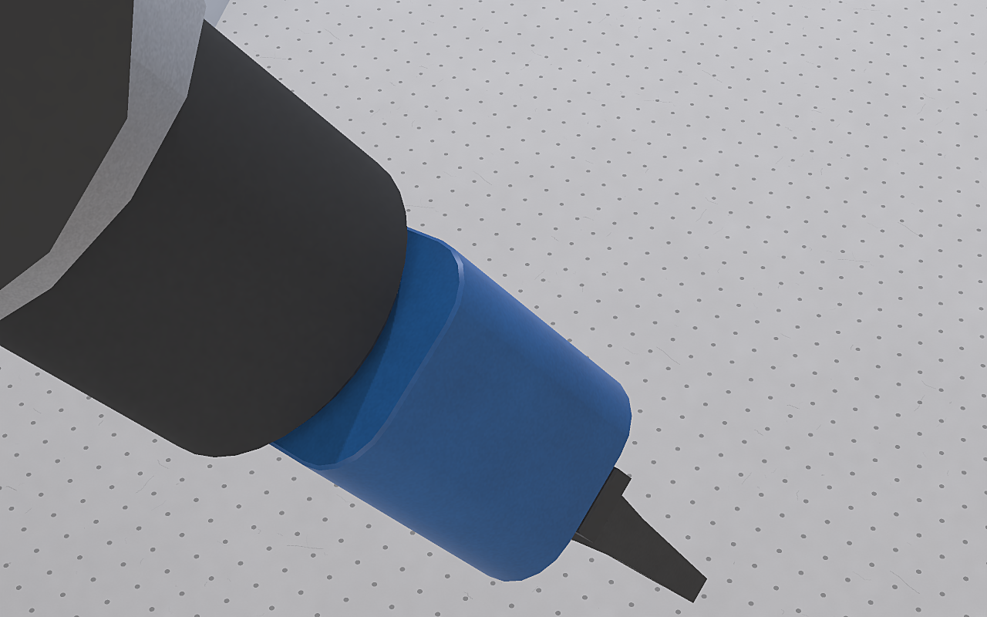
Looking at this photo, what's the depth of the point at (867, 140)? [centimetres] It's roughly 88.5 centimeters from the lens.
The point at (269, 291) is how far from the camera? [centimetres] Its depth is about 27.4 centimeters.
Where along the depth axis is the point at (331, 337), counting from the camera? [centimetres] Its depth is about 28.5 centimeters.
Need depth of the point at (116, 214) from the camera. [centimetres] 24.4 centimeters from the camera.
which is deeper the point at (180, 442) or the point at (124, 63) The point at (180, 442) sits farther back.
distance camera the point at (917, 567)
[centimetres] I'd estimate 68.4 centimeters.
